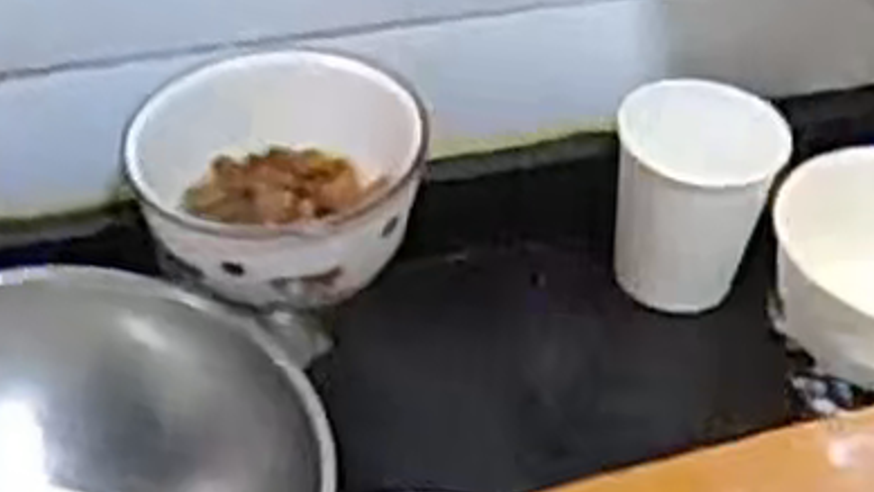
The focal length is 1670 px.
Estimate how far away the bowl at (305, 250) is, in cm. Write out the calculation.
Edges: (121, 163), (426, 163)
Physical span ≈ 12.2 cm
Apparent span = 426 - 121 = 305 px
Distance = focal length · physical span / apparent span = 1670 · 12.2 / 305 = 66.8 cm
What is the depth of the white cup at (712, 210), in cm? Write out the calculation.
Edges: (695, 77), (695, 314)
Physical span ≈ 10.6 cm
Apparent span = 314 - 77 = 237 px
Distance = focal length · physical span / apparent span = 1670 · 10.6 / 237 = 74.7 cm
